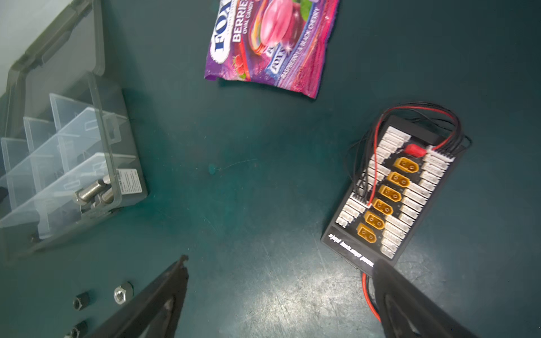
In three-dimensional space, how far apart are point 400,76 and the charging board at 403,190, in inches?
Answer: I'd say 4.3in.
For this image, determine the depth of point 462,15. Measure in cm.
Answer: Around 18.3cm.
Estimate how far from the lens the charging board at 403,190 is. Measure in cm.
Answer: The depth is 17.6cm.
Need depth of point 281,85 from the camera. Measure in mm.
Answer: Somewhere near 221mm.
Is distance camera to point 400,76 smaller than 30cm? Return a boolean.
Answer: true
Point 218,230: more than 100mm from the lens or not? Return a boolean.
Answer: true
